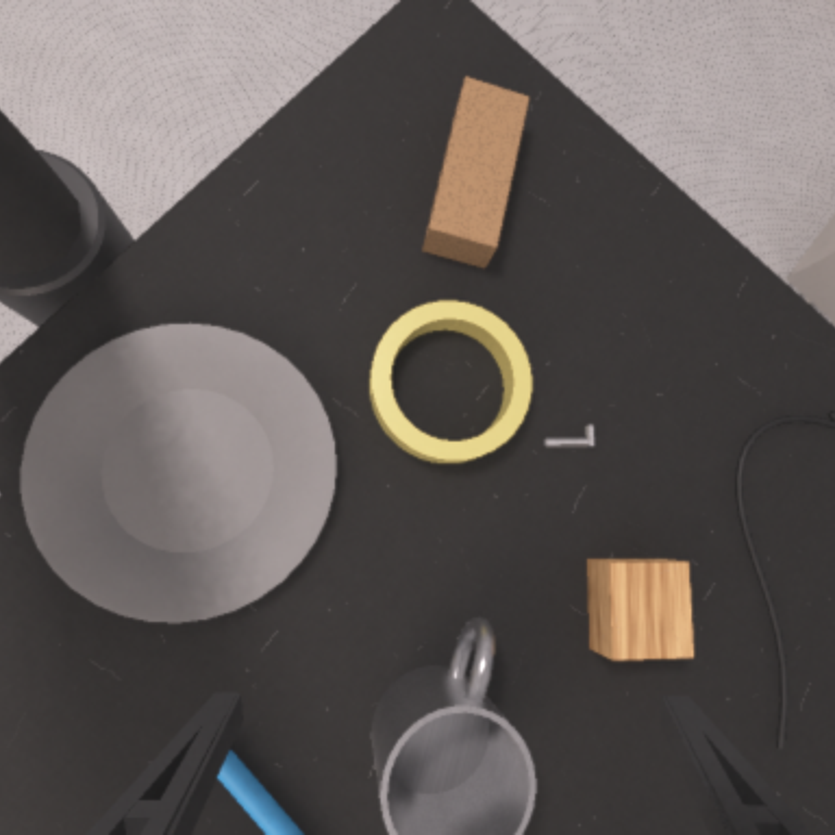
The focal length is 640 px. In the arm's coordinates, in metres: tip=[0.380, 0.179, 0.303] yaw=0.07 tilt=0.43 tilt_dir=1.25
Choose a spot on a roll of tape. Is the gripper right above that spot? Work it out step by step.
Roll of tape: pixel (490, 340)
Spot straight below the gripper: (368, 570)
Error right in the image ≈ 0.073 m
Error up in the image ≈ 0.143 m
Image right, in the arm's axes = (cos(yaw), sin(yaw)) = (cos(0.07), sin(0.07)) = (0.998, 0.070)
Image up, in the arm's axes = (-sin(yaw), cos(yaw)) = (-0.070, 0.998)
Move = error right * image right + error up * image up = 0.073 * (0.998, 0.070) + 0.143 * (-0.070, 0.998) = (0.063, 0.148) m
New position = tip + move = (0.380, 0.179) + (0.063, 0.148) = (0.443, 0.327) m
Distance to move = sqrt(0.063^2 + 0.148^2) = 0.161 m
Lined up (within 0.02 m)? 0.161 >= 0.02, so no
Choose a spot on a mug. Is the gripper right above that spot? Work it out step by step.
Mug: pixel (453, 751)
Spot straight below the gripper: (368, 570)
Error right in the image ≈ 0.052 m
Error up in the image ≈ -0.103 m
Image right, in the arm's axes = (cos(yaw), sin(yaw)) = (cos(0.07), sin(0.07)) = (0.998, 0.070)
Image up, in the arm's axes = (-sin(yaw), cos(yaw)) = (-0.070, 0.998)
Move = error right * image right + error up * image up = 0.052 * (0.998, 0.070) + (-0.103) * (-0.070, 0.998) = (0.059, -0.099) m
New position = tip + move = (0.380, 0.179) + (0.059, -0.099) = (0.439, 0.080) m
Distance to move = sqrt(0.059^2 + (-0.099)^2) = 0.115 m
Lined up (within 0.02 m)? 0.115 >= 0.02, so no
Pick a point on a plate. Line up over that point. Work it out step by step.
Plate: pixel (179, 472)
Spot straight below the gripper: (368, 570)
Error right in the image ≈ -0.110 m
Error up in the image ≈ 0.057 m
Image right, in the arm's axes = (cos(yaw), sin(yaw)) = (cos(0.07), sin(0.07)) = (0.998, 0.070)
Image up, in the arm's axes = (-sin(yaw), cos(yaw)) = (-0.070, 0.998)
Move = error right * image right + error up * image up = -0.110 * (0.998, 0.070) + 0.057 * (-0.070, 0.998) = (-0.114, 0.049) m
New position = tip + move = (0.380, 0.179) + (-0.114, 0.049) = (0.266, 0.228) m
Distance to move = sqrt((-0.114)^2 + 0.049^2) = 0.124 m
Already lined up (within 0.02 m)? 0.124 >= 0.02, so no
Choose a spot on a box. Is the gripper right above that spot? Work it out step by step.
Box: pixel (477, 172)
Spot straight below the gripper: (368, 570)
Error right in the image ≈ 0.060 m
Error up in the image ≈ 0.244 m
Image right, in the arm's axes = (cos(yaw), sin(yaw)) = (cos(0.07), sin(0.07)) = (0.998, 0.070)
Image up, in the arm's axes = (-sin(yaw), cos(yaw)) = (-0.070, 0.998)
Move = error right * image right + error up * image up = 0.060 * (0.998, 0.070) + 0.244 * (-0.070, 0.998) = (0.043, 0.248) m
New position = tip + move = (0.380, 0.179) + (0.043, 0.248) = (0.423, 0.427) m
Distance to move = sqrt(0.043^2 + 0.248^2) = 0.252 m
Lined up (within 0.02 m)? 0.252 >= 0.02, so no
